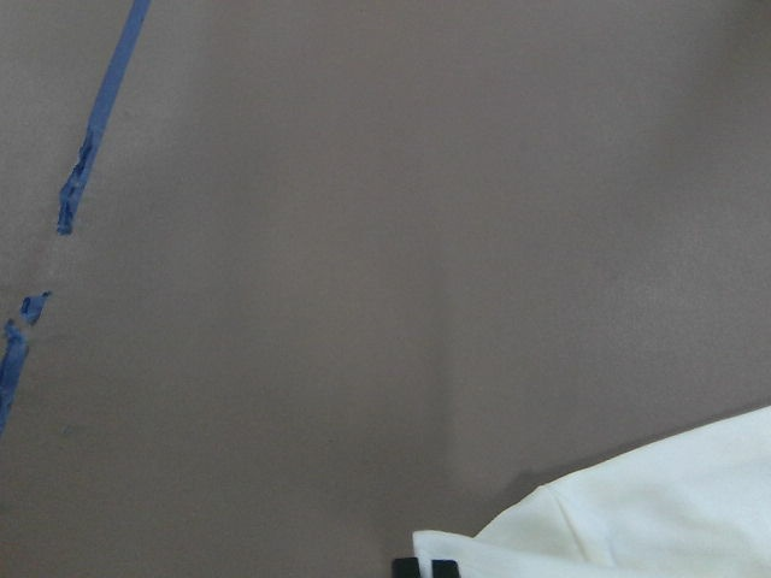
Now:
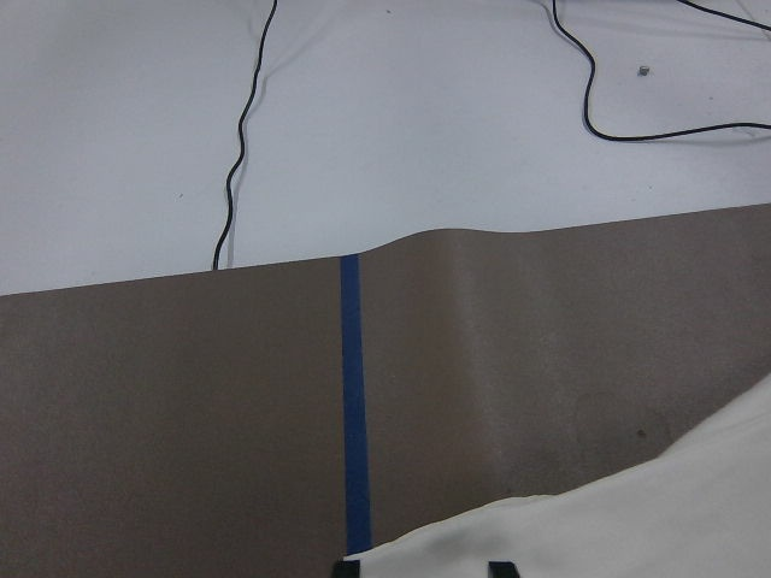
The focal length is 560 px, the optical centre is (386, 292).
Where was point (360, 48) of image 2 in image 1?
out of view
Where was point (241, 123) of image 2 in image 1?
out of view
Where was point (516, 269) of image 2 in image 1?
out of view
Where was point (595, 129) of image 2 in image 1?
out of view
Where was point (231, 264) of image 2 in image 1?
out of view
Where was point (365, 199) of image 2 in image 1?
out of view
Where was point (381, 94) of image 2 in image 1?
out of view
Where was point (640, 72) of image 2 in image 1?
out of view
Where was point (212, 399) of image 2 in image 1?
out of view
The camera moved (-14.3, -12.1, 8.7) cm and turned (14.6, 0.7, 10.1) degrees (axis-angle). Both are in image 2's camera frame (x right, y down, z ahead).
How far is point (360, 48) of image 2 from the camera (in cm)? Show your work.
Match in image 1: out of view, so can't triangulate
Depth ≈ 61.8 cm
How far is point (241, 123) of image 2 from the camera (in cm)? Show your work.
Match in image 1: out of view, so can't triangulate
Depth ≈ 56.1 cm
